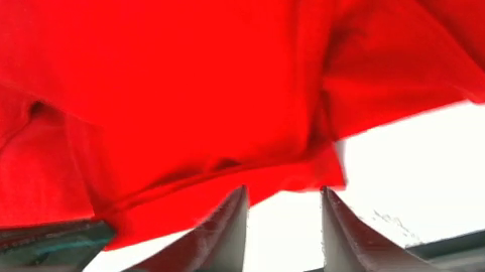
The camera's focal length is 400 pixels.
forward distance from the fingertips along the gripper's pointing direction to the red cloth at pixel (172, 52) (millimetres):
81
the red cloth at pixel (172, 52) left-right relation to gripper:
left
